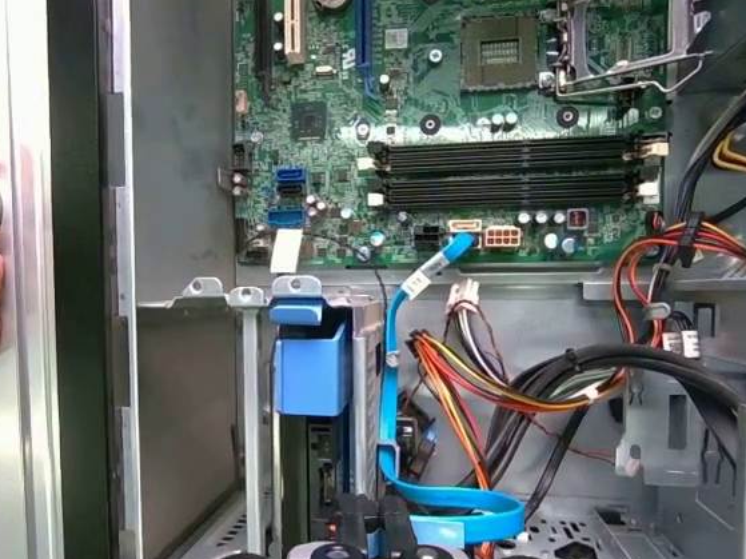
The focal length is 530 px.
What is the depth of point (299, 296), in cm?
18.3
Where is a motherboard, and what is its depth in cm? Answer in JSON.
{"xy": [407, 119], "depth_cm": 31.1}
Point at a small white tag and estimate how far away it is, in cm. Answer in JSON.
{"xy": [288, 239], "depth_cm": 27.0}
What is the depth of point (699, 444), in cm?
25.0
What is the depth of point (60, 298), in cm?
18.3
